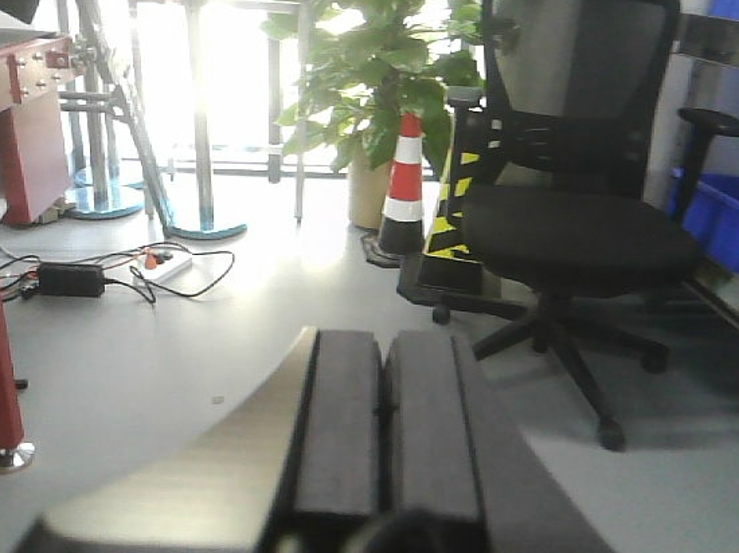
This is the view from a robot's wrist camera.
Need depth of the spot at pixel (x=653, y=516) from the camera. Give it in m. 1.32
Need depth of the spot at pixel (x=2, y=0) from the camera. Give it in m. 1.34
Need depth of the spot at pixel (x=505, y=110) from the camera. Give it in m. 1.71
Need depth of the spot at pixel (x=414, y=364) from the camera. Give it in m. 0.10
Need depth of the spot at pixel (x=113, y=533) from the camera. Give it in m. 0.06
Need depth of the spot at pixel (x=116, y=465) from the camera. Give it in m. 1.37
Can you tell how far the spot at pixel (x=497, y=164) is from the camera? Give it in m. 1.76
